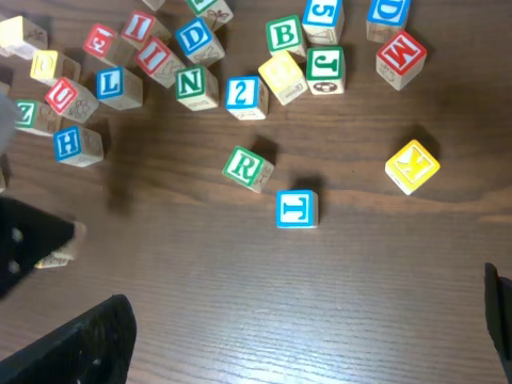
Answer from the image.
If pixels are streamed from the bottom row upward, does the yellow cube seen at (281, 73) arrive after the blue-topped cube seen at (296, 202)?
yes
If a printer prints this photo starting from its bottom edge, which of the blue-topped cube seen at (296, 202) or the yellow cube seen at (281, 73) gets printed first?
the blue-topped cube
